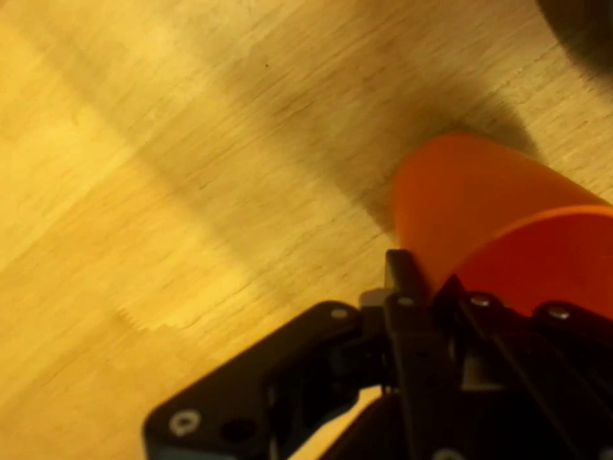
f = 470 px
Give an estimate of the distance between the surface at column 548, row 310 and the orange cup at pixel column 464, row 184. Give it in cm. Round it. 6 centimetres or so.
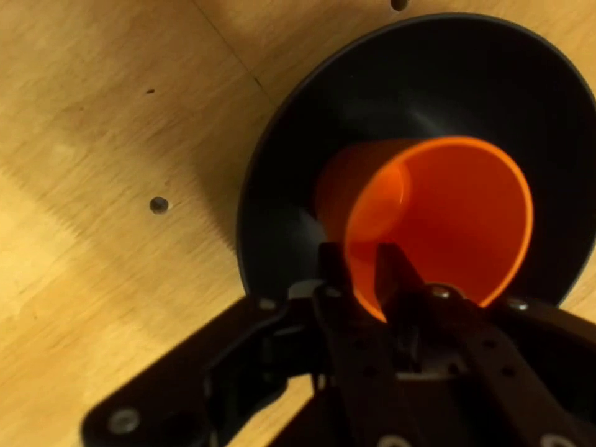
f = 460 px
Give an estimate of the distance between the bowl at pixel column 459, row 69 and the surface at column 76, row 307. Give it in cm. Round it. 23 centimetres or so.
